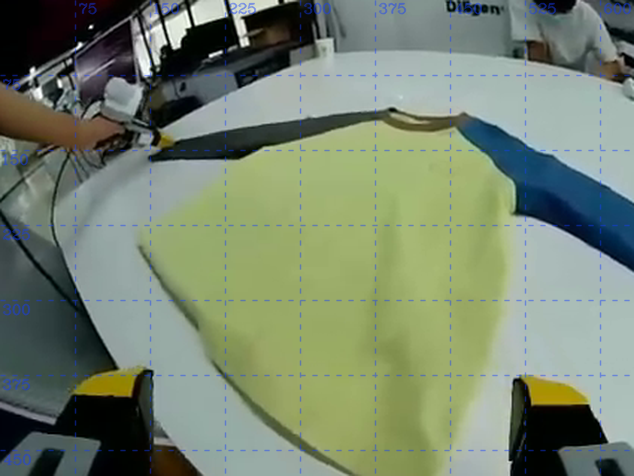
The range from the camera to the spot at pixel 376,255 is 243 millimetres.
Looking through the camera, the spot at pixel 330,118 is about 504 millimetres away.
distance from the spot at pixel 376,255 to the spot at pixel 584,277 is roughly 171 millimetres
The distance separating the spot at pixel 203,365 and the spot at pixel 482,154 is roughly 352 millimetres.
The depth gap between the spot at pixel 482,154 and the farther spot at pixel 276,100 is 357 millimetres.
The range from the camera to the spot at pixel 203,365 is 197 millimetres.
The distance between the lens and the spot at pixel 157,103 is 2770 millimetres.
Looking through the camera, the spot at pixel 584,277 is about 176 millimetres away.
